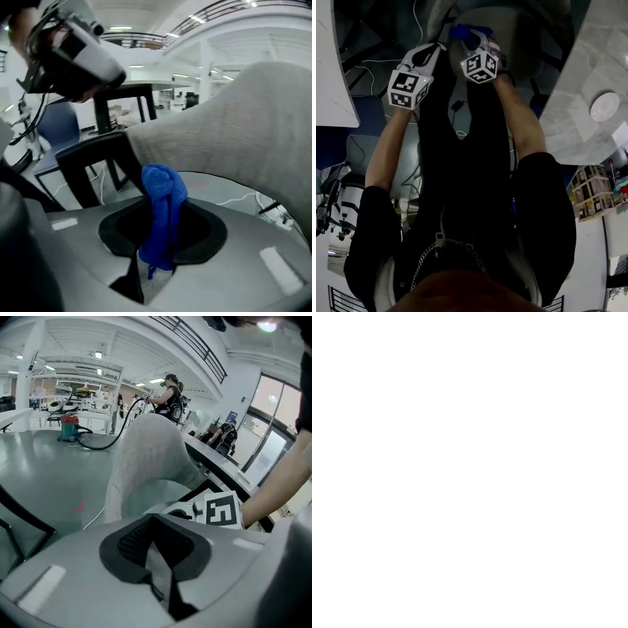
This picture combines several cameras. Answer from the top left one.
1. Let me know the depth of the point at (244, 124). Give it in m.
0.100
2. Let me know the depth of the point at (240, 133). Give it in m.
0.106
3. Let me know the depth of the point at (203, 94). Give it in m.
1.991
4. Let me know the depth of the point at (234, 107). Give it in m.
0.103
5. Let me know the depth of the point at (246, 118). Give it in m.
0.098
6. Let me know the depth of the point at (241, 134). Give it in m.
0.105
